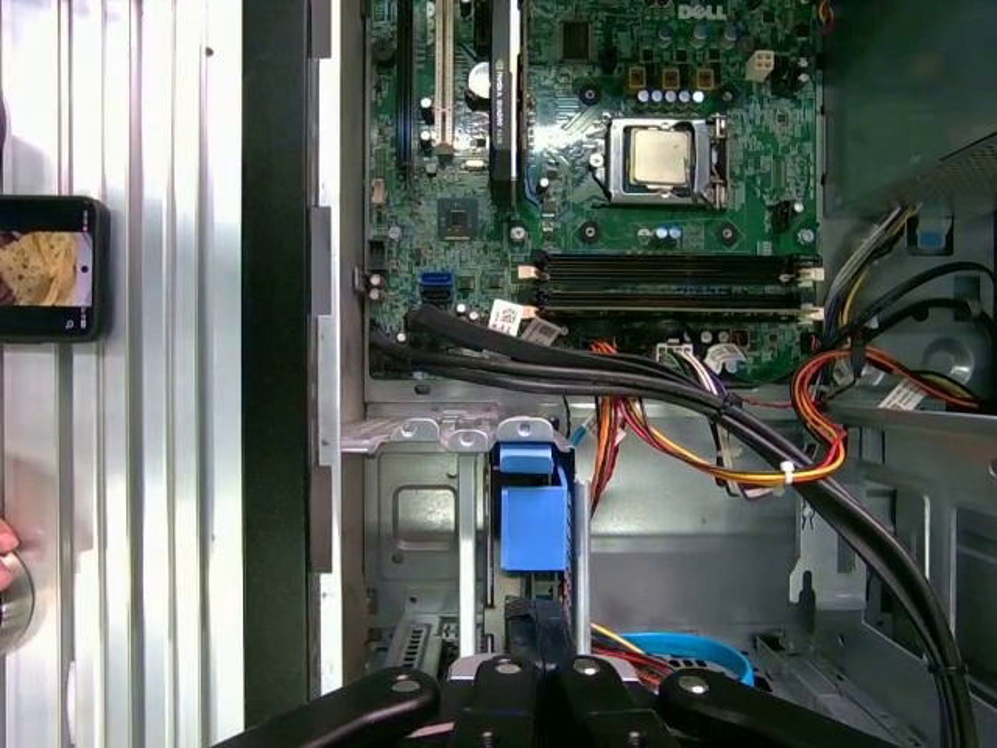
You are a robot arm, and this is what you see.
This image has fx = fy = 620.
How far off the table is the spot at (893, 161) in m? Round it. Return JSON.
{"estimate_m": 0.07}
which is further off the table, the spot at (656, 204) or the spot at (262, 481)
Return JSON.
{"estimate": "spot at (262, 481)"}
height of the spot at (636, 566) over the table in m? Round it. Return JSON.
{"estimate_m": 0.00}
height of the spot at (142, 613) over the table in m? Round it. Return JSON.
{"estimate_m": 0.00}
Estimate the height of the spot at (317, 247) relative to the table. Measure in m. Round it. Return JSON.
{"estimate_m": 0.17}
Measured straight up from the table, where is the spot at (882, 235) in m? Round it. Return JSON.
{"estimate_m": 0.03}
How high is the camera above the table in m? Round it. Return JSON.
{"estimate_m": 0.35}
